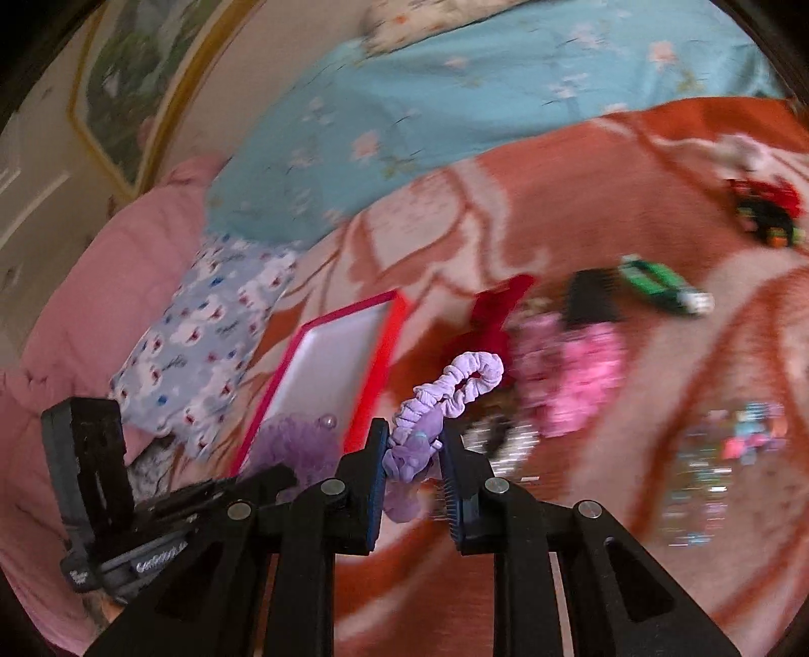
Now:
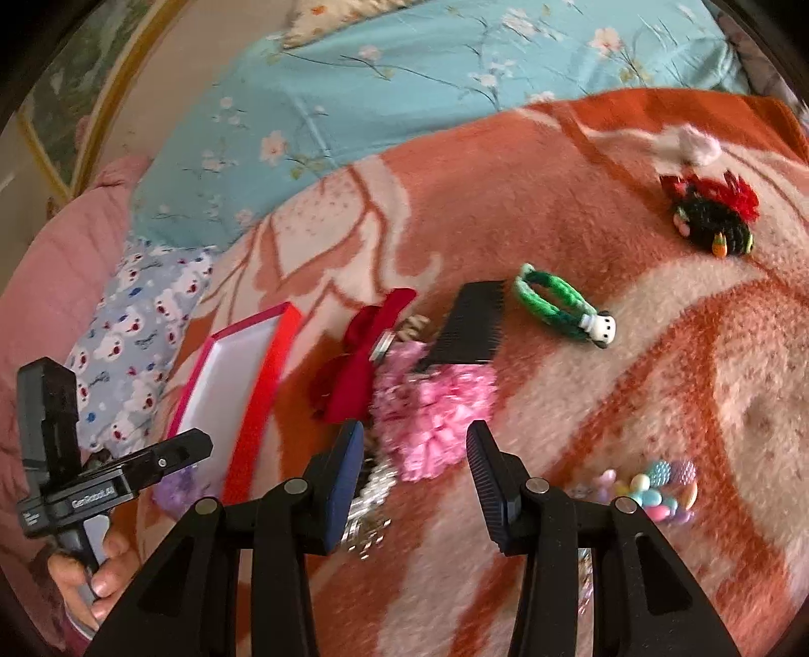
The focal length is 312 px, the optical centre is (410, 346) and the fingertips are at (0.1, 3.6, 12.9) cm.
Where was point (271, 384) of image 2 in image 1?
[384, 364]
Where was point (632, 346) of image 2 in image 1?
[718, 318]
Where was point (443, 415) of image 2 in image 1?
[586, 372]
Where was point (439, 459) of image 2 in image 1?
[581, 412]
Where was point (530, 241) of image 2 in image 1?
[624, 237]
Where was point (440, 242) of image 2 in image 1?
[543, 238]
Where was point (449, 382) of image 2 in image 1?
[590, 344]
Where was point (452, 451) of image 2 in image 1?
[593, 404]
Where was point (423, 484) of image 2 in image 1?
[566, 437]
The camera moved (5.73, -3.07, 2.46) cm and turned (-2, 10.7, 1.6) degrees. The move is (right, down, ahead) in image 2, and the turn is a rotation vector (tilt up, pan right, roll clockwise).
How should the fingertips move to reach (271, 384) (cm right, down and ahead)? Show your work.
Same point in image 1: (384, 364)
Lens distortion: too large to triangulate
Depth ~ 30.6 cm
Right of the camera ~ -14.7 cm
Down from the camera ~ 4.0 cm
From the fingertips = (right, down, depth) - fingertips = (-14.7, 4.0, 30.6) - (0.1, 3.6, 12.9) = (-14.8, 0.4, 17.7) cm
Between the fingers? no
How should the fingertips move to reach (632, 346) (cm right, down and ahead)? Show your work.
Same point in image 1: (718, 318)
Lens distortion: too large to triangulate
Depth ~ 14.7 cm
Right of the camera ~ 12.8 cm
Down from the camera ~ 0.0 cm
From the fingertips = (right, down, depth) - fingertips = (12.8, 0.0, 14.7) - (0.1, 3.6, 12.9) = (12.7, -3.6, 1.8) cm
Between the fingers? no
